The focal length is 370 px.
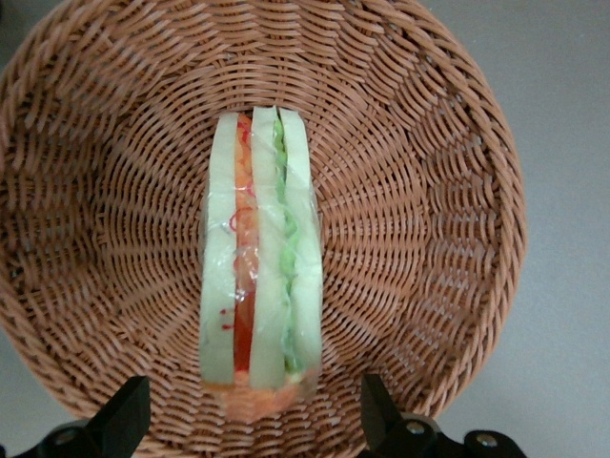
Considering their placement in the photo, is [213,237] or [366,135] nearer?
[213,237]

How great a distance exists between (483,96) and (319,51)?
0.302ft

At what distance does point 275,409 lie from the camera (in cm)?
16.2

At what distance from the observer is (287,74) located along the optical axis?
0.219 metres

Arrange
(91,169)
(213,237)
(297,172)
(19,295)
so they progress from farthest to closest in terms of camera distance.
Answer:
(91,169), (19,295), (297,172), (213,237)

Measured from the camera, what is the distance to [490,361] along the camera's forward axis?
27.2cm

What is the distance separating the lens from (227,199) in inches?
6.54

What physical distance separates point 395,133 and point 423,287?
100mm

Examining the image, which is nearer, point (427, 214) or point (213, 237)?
point (213, 237)

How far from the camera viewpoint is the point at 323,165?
228 millimetres

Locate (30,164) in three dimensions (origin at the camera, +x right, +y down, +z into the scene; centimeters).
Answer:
(-14.9, -3.7, 19.7)

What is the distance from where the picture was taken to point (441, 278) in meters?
0.230

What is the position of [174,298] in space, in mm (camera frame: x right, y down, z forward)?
(-88, 43, 245)

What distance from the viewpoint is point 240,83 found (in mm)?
219

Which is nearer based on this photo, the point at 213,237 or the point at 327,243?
the point at 213,237

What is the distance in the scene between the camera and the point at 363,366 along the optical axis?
250 mm

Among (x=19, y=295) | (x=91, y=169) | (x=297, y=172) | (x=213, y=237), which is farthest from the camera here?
(x=91, y=169)

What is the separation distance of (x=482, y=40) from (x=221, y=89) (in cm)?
16.3

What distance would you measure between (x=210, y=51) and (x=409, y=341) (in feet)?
0.708

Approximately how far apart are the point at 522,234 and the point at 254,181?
5.59 inches

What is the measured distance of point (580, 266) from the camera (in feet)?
0.845

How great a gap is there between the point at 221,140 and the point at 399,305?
155 mm

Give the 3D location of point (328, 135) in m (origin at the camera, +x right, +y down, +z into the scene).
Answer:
(0.013, -0.060, 0.226)
